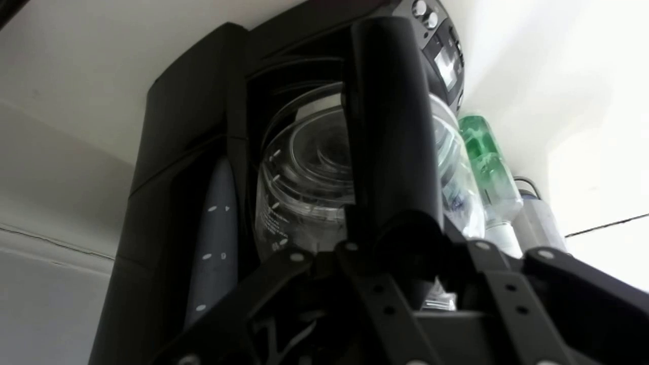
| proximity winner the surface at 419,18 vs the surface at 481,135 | The surface at 419,18. |
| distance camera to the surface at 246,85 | 9.6 inches. |
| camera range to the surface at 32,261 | 12.0 inches. |
